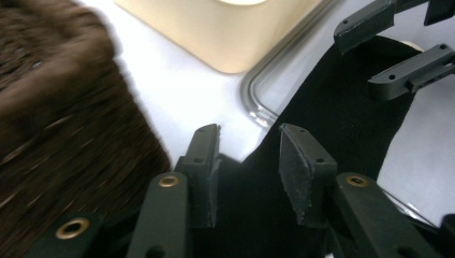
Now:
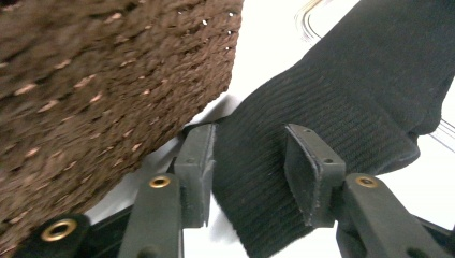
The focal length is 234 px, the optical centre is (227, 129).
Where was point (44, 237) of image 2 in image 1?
on the gripper
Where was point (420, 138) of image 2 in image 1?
hidden
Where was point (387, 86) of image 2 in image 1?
hidden
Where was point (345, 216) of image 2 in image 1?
on the gripper
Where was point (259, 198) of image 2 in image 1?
out of view
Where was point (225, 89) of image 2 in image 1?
hidden
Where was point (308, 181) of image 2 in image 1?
on the gripper
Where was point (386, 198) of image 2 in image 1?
on the gripper
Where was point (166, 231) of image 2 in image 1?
on the gripper
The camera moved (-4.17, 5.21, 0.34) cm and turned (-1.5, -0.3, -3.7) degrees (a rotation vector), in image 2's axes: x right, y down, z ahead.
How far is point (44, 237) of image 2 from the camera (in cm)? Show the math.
In image 1: it moves with the camera, so can't triangulate
Depth by eye ≈ 5.3 cm
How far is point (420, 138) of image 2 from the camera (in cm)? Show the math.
In image 1: hidden, so can't triangulate
Depth by eye ≈ 15.9 cm
